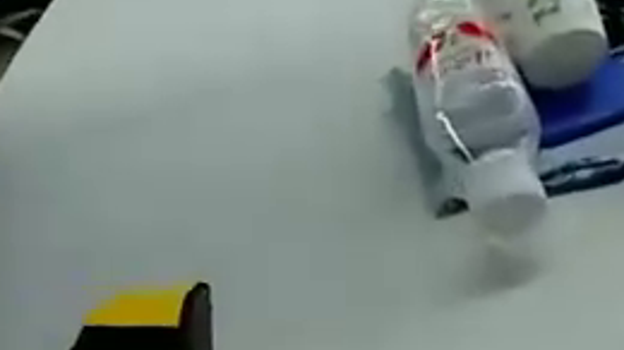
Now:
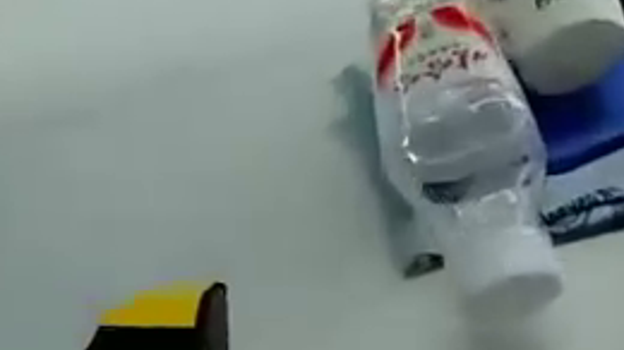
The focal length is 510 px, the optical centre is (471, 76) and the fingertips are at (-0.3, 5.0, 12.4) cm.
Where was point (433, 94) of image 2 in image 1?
[457, 86]
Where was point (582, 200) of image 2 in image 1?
[569, 164]
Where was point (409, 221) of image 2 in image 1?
[440, 175]
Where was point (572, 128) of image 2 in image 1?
[563, 113]
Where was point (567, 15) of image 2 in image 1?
[556, 27]
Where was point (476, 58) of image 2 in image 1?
[487, 55]
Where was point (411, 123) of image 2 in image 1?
[444, 105]
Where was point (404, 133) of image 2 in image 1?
[439, 111]
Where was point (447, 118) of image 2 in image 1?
[467, 105]
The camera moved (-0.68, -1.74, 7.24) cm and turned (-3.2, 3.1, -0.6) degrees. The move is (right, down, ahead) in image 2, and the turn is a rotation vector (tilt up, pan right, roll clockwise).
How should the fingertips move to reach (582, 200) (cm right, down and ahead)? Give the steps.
Same point in image 1: (569, 164)
Lens distortion: small
Corrected for the turn = (569, 164) rotated by (3.2, -3.1, 0.6) degrees = (539, 135)
Shift in y = 135 - 200 = -65 px
Pixels from centre = 135 - 76 = 59 px
Depth = (focal length * move down - pixels from centre * move ahead) / shift = (510 * (-1.74) - 59 * 7.24) / (-65) = (-887.4 - 427.16) / (-65) = -1314.56 / (-65) = 20.2 cm
Right of the camera ~ 4.5 cm
Down from the camera ~ 5.1 cm
From the fingertips = (right, down, depth) - fingertips = (4.5, 5.1, 20.2) - (-0.3, 5.0, 12.4) = (4.8, 0.1, 7.8) cm
Would closing now pinch that exact spot? no
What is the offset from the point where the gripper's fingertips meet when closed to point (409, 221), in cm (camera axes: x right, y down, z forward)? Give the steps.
Same point in image 1: (440, 175)
Lens distortion: small
Corrected for the turn = (440, 175) rotated by (3.2, -3.1, 0.6) degrees = (412, 146)
Shift in y = 146 - 221 = -75 px
Pixels from centre = 146 - 76 = 70 px
Depth = (focal length * move down - pixels from centre * move ahead) / shift = (510 * (-1.74) - 70 * 7.24) / (-75) = (-887.4 - 506.8) / (-75) = -1394.2 / (-75) = 18.6 cm
Right of the camera = (x - centre x) * depth / focal length = (409 - 471) * 18.6 / 510 = -2.3 cm
Down from the camera = (y - centre y) * depth / focal length = (221 - 76) * 18.6 / 510 = 5.3 cm
From the fingertips = (right, down, depth) - fingertips = (-2.3, 5.3, 18.6) - (-0.3, 5.0, 12.4) = (-2.0, 0.3, 6.2) cm
Would closing now pinch that exact spot? no
